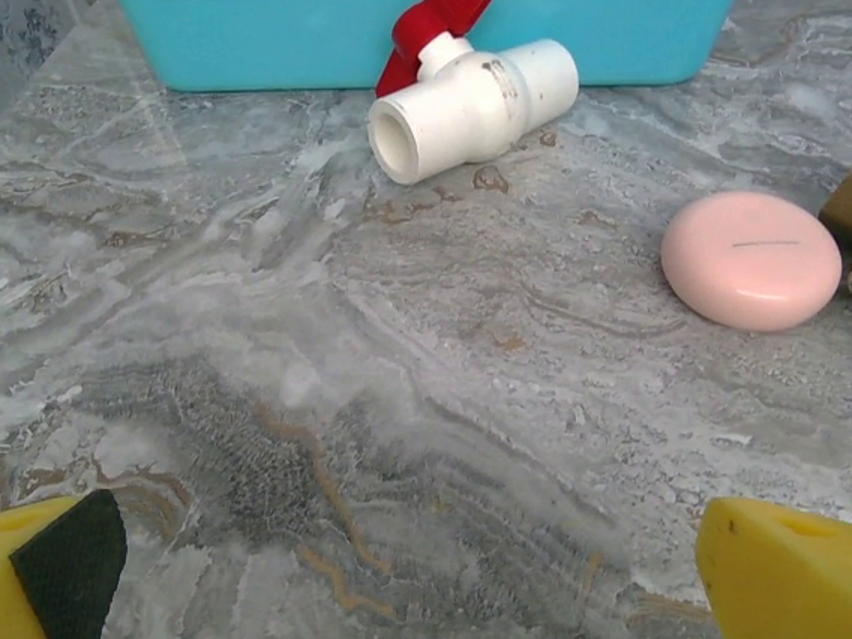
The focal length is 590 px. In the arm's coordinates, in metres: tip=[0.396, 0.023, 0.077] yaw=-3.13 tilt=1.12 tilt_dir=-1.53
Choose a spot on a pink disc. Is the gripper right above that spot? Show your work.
Pink disc: pixel (750, 260)
Spot straight below the gripper: (417, 615)
Offset right in the picture ≈ 0.100 m
Offset up in the picture ≈ 0.089 m
Picture right, in the arm's axes = (cos(yaw), sin(yaw)) = (cos(-3.13), sin(-3.13)) = (-1.000, -0.012)
Picture up, in the arm's axes = (-sin(yaw), cos(yaw)) = (0.012, -1.000)
Move = offset right × picture right + offset up × picture up = 0.100 × (-1.000, -0.012) + 0.089 × (0.012, -1.000) = (-0.099, -0.090) m
Goal = tip + move = (0.396, 0.023) + (-0.099, -0.090) = (0.297, -0.067) m
Length of the move = √((-0.099)² + (-0.090)²) = 0.134 m
Lined up (within 0.02 m)? 0.134 ≥ 0.02, so no
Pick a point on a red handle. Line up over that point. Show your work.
Red handle: pixel (435, 20)
Spot straight below the gripper: (417, 615)
Offset right in the picture ≈ 0.011 m
Offset up in the picture ≈ 0.189 m
Picture right, in the arm's axes = (cos(yaw), sin(yaw)) = (cos(-3.13), sin(-3.13)) = (-1.000, -0.012)
Picture up, in the arm's axes = (-sin(yaw), cos(yaw)) = (0.012, -1.000)
Move = offset right × picture right + offset up × picture up = 0.011 × (-1.000, -0.012) + 0.189 × (0.012, -1.000) = (-0.009, -0.189) m
Goal = tip + move = (0.396, 0.023) + (-0.009, -0.189) = (0.387, -0.166) m
Length of the move = √((-0.009)² + (-0.189)²) = 0.189 m
Lined up to begin with (within 0.02 m)? 0.189 ≥ 0.02, so no
